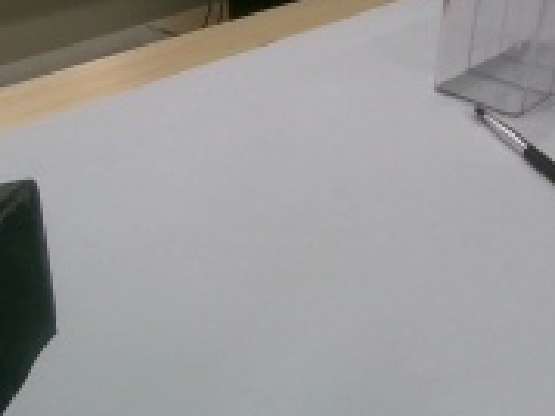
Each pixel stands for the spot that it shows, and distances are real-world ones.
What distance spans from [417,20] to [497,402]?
1.208 ft

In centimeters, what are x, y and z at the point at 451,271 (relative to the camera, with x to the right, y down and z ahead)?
(6.9, 2.5, 26.5)

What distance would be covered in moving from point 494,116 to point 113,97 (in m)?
0.22

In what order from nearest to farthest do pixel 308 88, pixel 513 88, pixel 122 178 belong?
pixel 122 178, pixel 513 88, pixel 308 88

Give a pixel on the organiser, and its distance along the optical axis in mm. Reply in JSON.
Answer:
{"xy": [528, 4], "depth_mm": 345}

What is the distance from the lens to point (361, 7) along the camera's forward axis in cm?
58.1

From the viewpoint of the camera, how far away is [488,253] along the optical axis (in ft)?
0.90

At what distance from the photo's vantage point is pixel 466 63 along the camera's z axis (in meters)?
0.38

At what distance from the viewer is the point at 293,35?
519 millimetres

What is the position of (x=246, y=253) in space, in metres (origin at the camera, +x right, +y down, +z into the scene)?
(-0.012, 0.018, 0.275)

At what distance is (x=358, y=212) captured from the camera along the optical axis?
299 mm

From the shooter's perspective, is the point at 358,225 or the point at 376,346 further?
the point at 358,225

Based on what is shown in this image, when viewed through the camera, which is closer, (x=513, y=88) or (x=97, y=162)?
(x=97, y=162)

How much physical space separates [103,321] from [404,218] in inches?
5.21

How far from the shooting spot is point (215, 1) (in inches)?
73.97

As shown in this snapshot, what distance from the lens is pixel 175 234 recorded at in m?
0.29

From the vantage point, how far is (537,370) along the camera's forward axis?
222mm

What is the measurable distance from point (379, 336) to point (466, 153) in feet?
0.47
